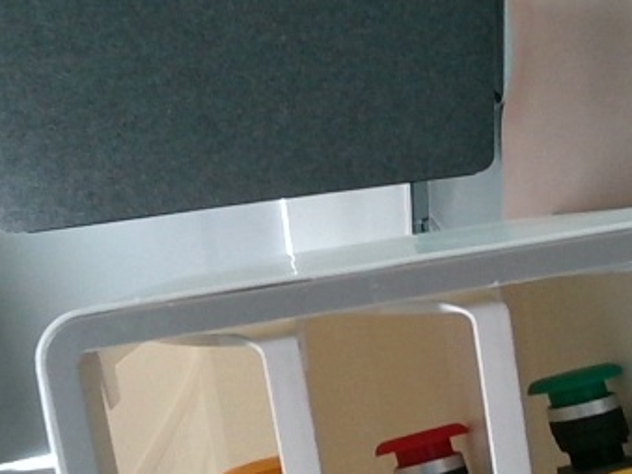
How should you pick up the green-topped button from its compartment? Reach in from above and grip it gently by its sides, keeping clear of the dividers and without pressing the cap.
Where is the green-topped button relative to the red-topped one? To its right, in the next compartment
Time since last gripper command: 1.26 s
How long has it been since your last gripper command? 1.26 s
Depth to the spot at 40,223, please. (Unit: inches) A rough figure will do. Roughly 103 in from the viewpoint.
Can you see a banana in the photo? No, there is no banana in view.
Say the depth of the red-capped button at 422,458. (Unit: inches) A rough figure will do. 11 in from the camera.
Is the spot at 627,301 or is the spot at 541,83 the farther one from the camera? It's the spot at 541,83.
